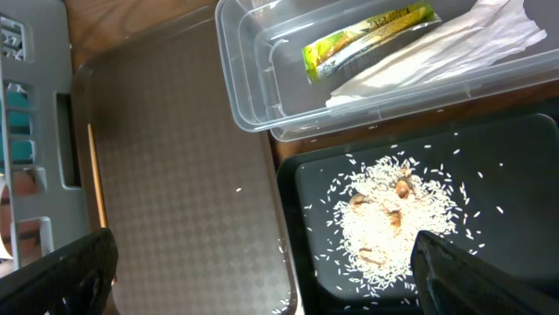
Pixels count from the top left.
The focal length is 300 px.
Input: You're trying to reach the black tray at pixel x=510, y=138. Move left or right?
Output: right
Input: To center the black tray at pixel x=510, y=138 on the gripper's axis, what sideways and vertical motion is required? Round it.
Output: right by 23 centimeters, down by 4 centimeters
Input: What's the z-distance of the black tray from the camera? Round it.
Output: 28 centimeters
